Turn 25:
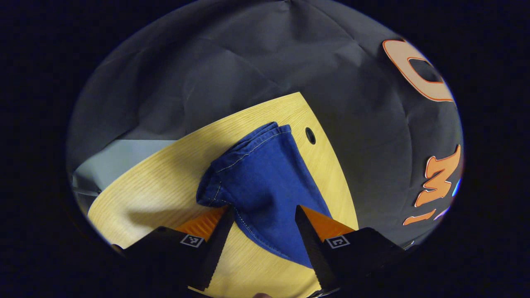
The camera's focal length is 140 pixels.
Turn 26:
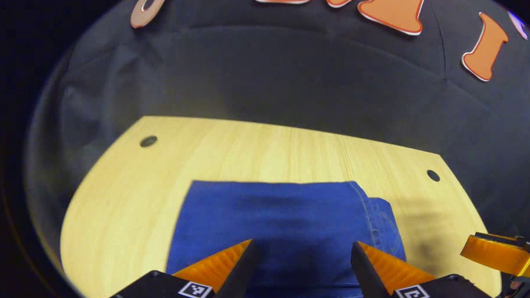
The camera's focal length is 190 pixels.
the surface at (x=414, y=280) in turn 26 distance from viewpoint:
0.055m
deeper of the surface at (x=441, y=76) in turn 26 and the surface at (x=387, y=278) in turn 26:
the surface at (x=441, y=76) in turn 26
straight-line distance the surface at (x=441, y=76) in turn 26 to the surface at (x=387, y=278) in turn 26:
0.530m
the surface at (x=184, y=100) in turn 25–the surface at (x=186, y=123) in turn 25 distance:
0.129m
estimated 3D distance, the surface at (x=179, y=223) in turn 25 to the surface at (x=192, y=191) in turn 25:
0.042m
